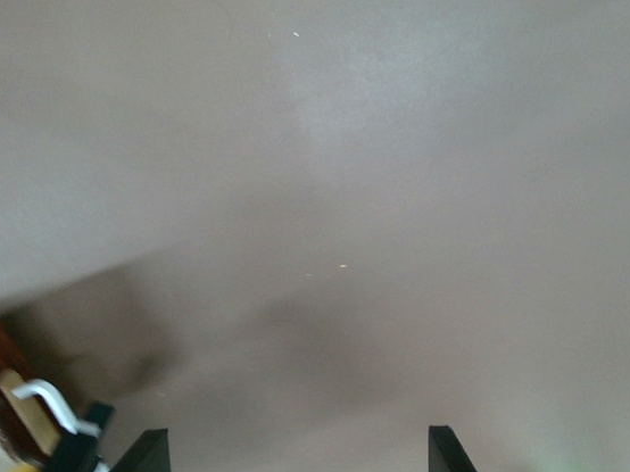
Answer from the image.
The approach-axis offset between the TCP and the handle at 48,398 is 0.281 meters.
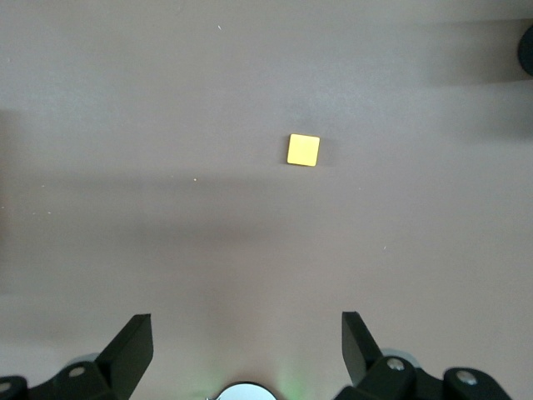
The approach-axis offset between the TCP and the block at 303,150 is 0.409 meters.
